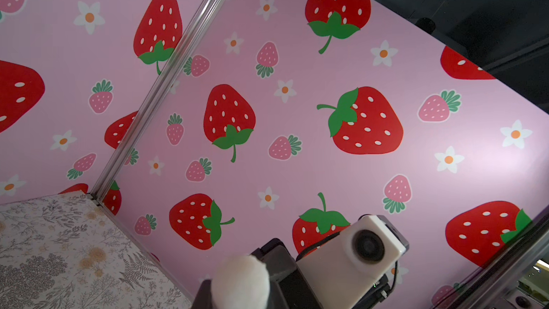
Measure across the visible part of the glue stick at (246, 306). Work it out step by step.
Actual size ~ 1.7 cm
Endpoints: (212, 306), (267, 306)
Size in the image = 267 - 212 = 55 px
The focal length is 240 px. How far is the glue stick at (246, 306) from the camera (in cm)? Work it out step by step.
Distance from the camera = focal length * actual size / size in the image = 240 * 1.7 / 55 = 7.4 cm
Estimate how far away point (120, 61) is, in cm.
60.0
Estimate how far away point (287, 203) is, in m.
0.674
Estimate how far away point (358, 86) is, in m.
0.623
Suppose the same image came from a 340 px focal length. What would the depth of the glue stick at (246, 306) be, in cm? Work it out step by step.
Distance from the camera = focal length * actual size / size in the image = 340 * 1.7 / 55 = 10.5 cm
